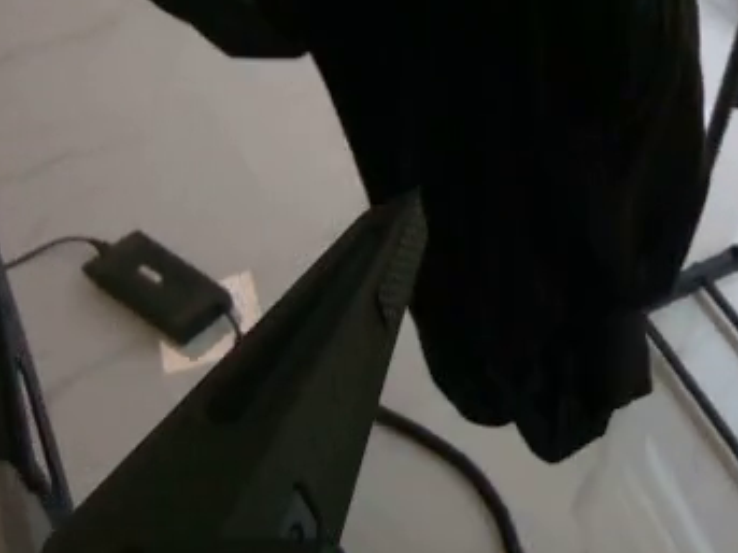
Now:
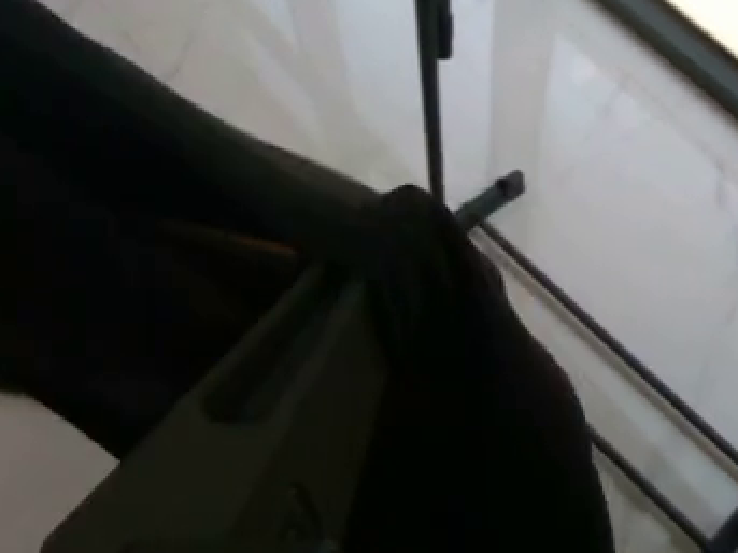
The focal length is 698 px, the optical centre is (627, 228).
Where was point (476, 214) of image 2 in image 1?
[705, 276]
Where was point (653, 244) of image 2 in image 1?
out of view
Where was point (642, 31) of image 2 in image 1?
out of view
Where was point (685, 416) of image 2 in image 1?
out of view
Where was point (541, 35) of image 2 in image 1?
out of view
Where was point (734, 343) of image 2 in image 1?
out of view
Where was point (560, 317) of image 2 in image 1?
out of view
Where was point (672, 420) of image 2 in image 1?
out of view
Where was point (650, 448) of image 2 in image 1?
out of view
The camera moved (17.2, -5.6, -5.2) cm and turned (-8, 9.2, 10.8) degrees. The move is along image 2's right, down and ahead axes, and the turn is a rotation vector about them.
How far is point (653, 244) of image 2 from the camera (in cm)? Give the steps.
In image 1: out of view, so can't triangulate
Depth by eye: about 107.8 cm
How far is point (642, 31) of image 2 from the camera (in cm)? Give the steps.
In image 1: out of view, so can't triangulate
Depth by eye: about 126.6 cm
